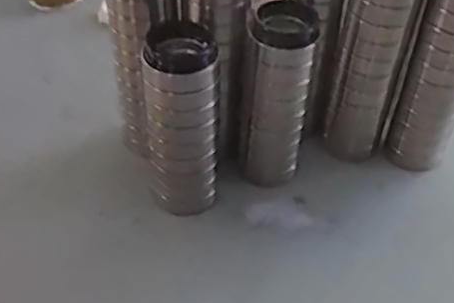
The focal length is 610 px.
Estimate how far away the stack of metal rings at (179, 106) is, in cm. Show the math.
Edges: (179, 21), (179, 215)
True size ≈ 18.6 cm
Apparent size = 215 - 21 = 194 px
Distance = focal length * true size / apparent size = 610 * 18.6 / 194 = 58.5 cm
